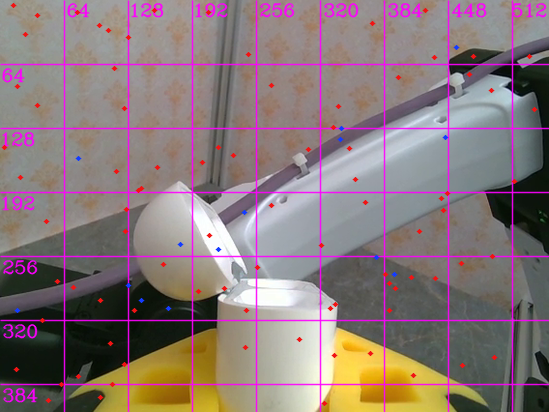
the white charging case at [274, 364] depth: 5.6 centimetres
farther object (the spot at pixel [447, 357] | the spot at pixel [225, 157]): The spot at pixel [225, 157]
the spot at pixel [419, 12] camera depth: 65.9 centimetres
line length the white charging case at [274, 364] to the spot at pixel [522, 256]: 30.1 centimetres
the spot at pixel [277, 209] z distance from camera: 20.0 centimetres
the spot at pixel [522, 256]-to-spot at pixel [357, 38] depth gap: 43.6 centimetres
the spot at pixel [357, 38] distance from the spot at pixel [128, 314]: 68.5 centimetres
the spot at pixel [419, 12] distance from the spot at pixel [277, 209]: 62.2 centimetres
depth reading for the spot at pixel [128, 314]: 20.7 centimetres
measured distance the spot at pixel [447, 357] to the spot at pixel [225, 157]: 66.6 centimetres
